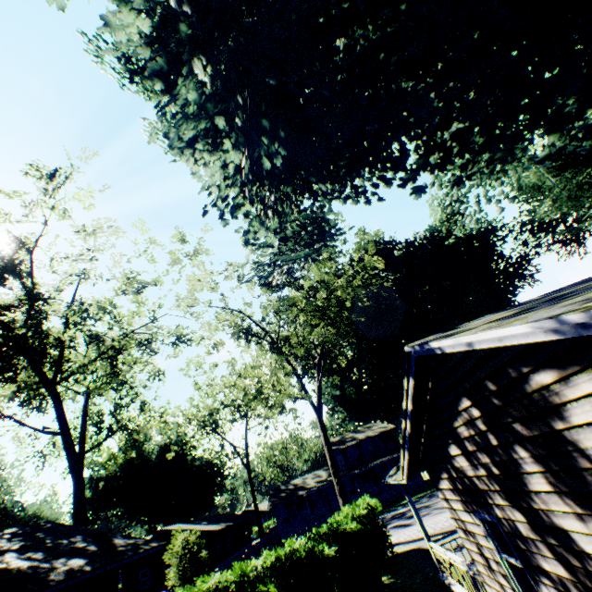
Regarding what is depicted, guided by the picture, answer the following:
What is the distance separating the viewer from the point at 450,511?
821 cm

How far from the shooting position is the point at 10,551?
28.4ft

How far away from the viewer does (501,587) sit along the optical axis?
6.66m

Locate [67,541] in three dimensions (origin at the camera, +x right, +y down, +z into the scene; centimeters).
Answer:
(-723, 776, 935)

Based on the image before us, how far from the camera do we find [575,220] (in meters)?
23.4

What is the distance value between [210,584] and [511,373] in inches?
849

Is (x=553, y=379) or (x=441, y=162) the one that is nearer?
(x=553, y=379)

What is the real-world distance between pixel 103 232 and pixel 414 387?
1738cm

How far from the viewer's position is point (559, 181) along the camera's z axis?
23703 mm

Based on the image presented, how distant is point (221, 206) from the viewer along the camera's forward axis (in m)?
10.9

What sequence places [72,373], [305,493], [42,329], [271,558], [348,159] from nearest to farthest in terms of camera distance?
1. [348,159]
2. [42,329]
3. [72,373]
4. [271,558]
5. [305,493]

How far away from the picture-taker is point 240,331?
24266 millimetres

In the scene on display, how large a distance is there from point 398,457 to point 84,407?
4147 centimetres

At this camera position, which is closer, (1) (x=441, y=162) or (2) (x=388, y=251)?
(1) (x=441, y=162)

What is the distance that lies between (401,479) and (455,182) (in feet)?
30.5

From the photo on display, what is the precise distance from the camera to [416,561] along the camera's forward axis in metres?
14.2

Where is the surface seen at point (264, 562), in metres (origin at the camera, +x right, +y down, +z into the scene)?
(-1.83, 15.31, 16.98)

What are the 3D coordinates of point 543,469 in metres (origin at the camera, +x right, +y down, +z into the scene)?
(3.47, 2.44, 4.16)

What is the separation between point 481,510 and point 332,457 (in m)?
17.9

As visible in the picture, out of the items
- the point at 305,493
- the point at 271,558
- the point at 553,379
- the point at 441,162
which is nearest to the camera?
the point at 553,379

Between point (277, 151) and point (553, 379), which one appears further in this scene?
point (277, 151)

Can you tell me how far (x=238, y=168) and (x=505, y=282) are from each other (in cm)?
3286

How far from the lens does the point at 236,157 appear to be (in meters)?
3.89
